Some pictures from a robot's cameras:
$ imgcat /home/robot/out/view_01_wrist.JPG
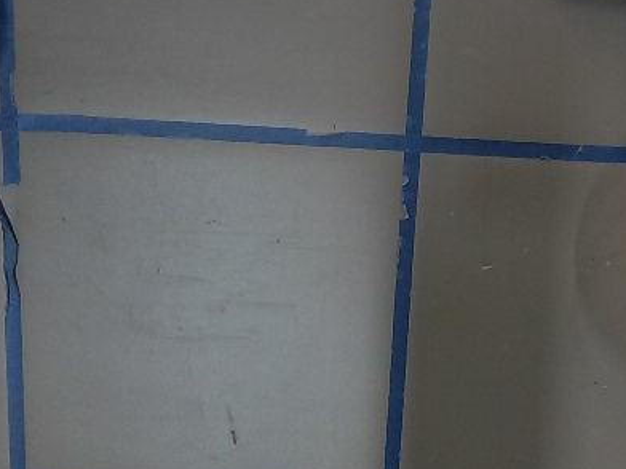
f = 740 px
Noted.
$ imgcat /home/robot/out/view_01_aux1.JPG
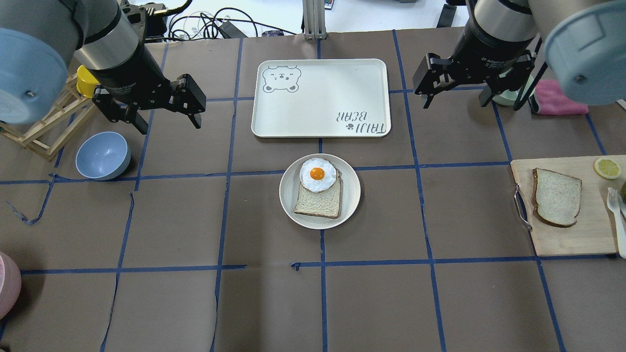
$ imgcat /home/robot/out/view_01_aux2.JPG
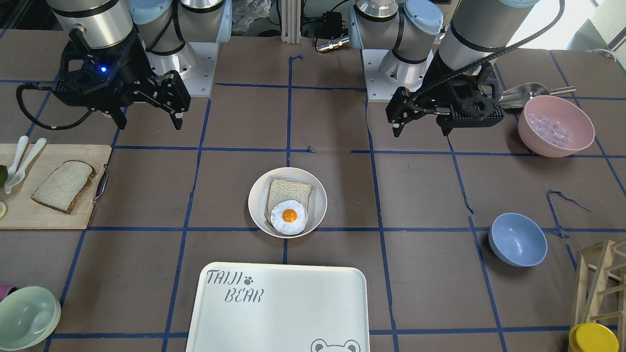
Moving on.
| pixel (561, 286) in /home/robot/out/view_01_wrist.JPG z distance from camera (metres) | 0.45 |
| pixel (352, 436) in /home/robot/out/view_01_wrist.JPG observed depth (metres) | 0.47 |
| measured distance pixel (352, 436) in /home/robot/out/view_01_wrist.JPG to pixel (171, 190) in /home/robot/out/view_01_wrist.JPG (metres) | 0.19 |
